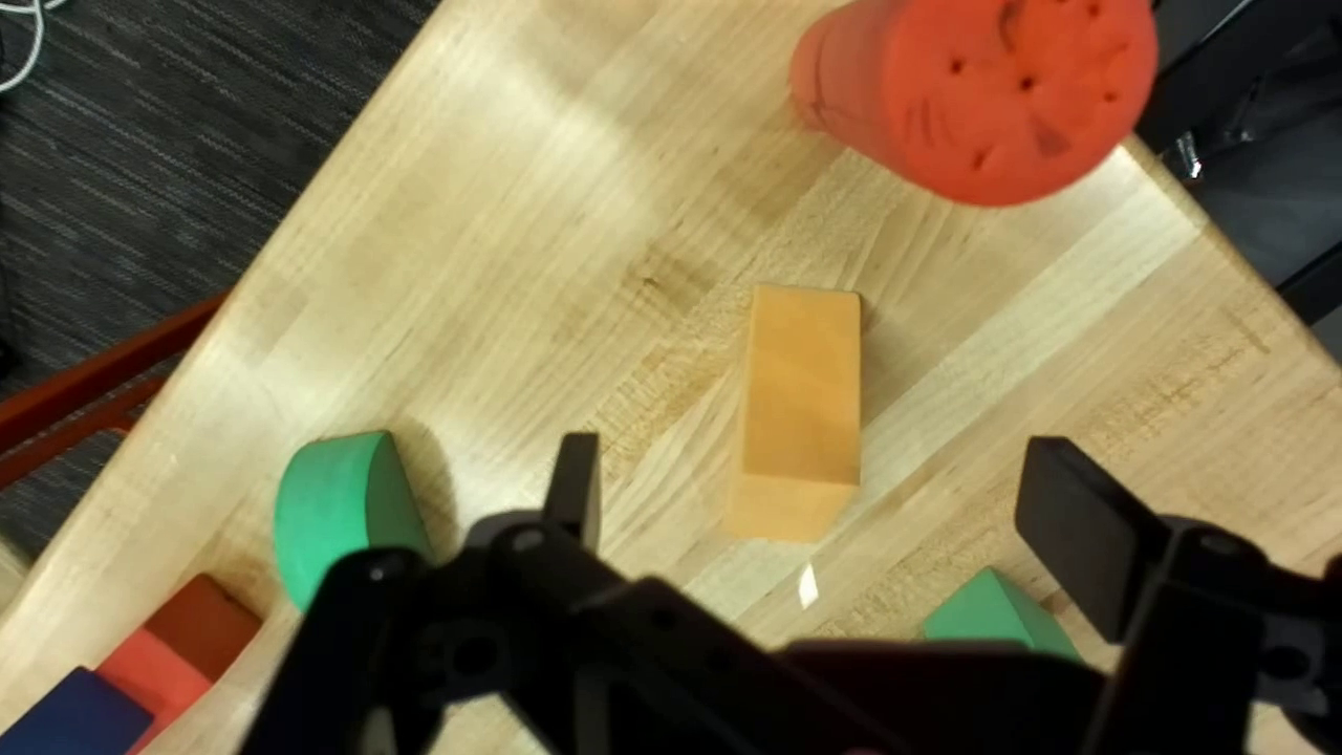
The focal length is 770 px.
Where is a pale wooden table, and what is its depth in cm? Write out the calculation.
Location: (503, 231)
Endpoints: (158, 395), (1265, 286)
Apparent size = √((1265 − 158)² + (395 − 286)²) = 1112 px
True size ≈ 41.2 cm
Depth = focal length × true size / apparent size = 770 × 41.2 / 1112 = 28.5 cm
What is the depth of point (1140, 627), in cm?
8.9
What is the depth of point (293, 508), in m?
0.280
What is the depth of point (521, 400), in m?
0.296
